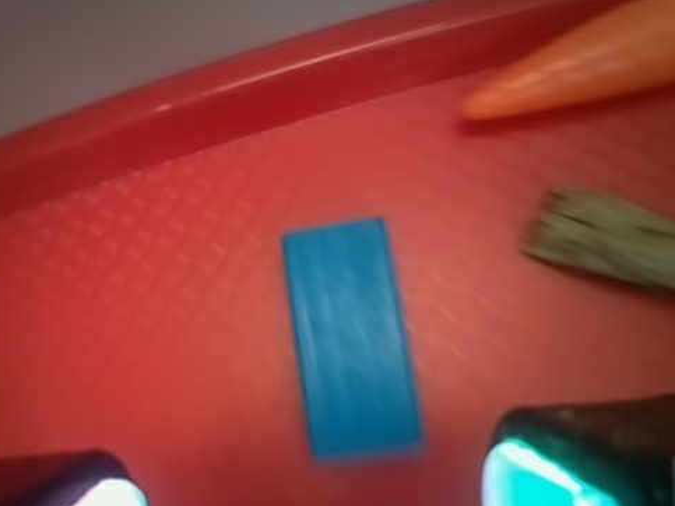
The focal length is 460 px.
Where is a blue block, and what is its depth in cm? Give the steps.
Location: (362, 408)
Opposite edges: (334, 227), (369, 454)
Apparent size = sqrt((369 - 334)^2 + (454 - 227)^2) = 230 px
Physical size: about 5.9 cm
Depth = focal length * physical size / apparent size = 460 * 5.9 / 230 = 11.8 cm
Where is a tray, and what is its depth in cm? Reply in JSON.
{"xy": [90, 288], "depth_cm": 14.2}
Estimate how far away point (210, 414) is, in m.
0.132
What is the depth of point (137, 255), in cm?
14.1
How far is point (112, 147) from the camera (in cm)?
14.0
